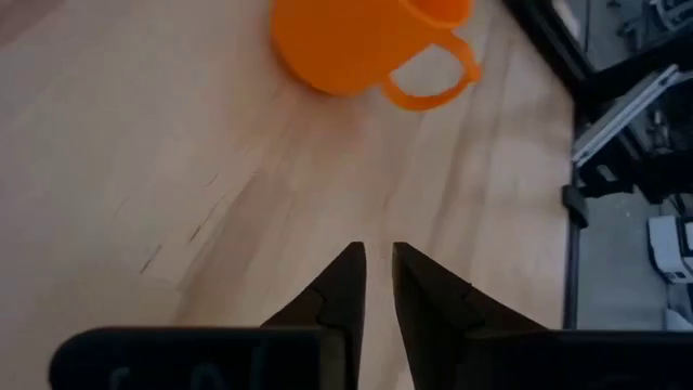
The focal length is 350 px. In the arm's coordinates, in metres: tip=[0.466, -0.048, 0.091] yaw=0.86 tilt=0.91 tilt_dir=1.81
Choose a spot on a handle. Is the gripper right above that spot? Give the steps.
Handle: pixel (415, 103)
Spot straight below the gripper: (260, 285)
Gap right in the image ≈ 0.084 m
Gap up in the image ≈ 0.124 m
Image right, in the arm's axes = (cos(yaw), sin(yaw)) = (cos(0.86), sin(0.86)) = (0.652, 0.758)
Image up, in the arm's axes = (-sin(yaw), cos(yaw)) = (-0.758, 0.652)
Move = gap right * image right + gap up * image up = 0.084 * (0.652, 0.758) + 0.124 * (-0.758, 0.652) = (-0.039, 0.145) m
Goal = tip + move = (0.466, -0.048) + (-0.039, 0.145) = (0.427, 0.097) m
Distance to move = sqrt((-0.039)^2 + 0.145^2) = 0.150 m
Lined up (within 0.02 m)? 0.150 >= 0.02, so no
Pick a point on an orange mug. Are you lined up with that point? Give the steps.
Orange mug: pixel (344, 41)
Spot straight below the gripper: (260, 285)
Gap right in the image ≈ 0.010 m
Gap up in the image ≈ 0.118 m
Image right, in the arm's axes = (cos(yaw), sin(yaw)) = (cos(0.86), sin(0.86)) = (0.652, 0.758)
Image up, in the arm's axes = (-sin(yaw), cos(yaw)) = (-0.758, 0.652)
Move = gap right * image right + gap up * image up = 0.010 * (0.652, 0.758) + 0.118 * (-0.758, 0.652) = (-0.083, 0.085) m
Goal = tip + move = (0.466, -0.048) + (-0.083, 0.085) = (0.383, 0.037) m
Distance to move = sqrt((-0.083)^2 + 0.085^2) = 0.119 m
Lined up (within 0.02 m)? 0.119 >= 0.02, so no
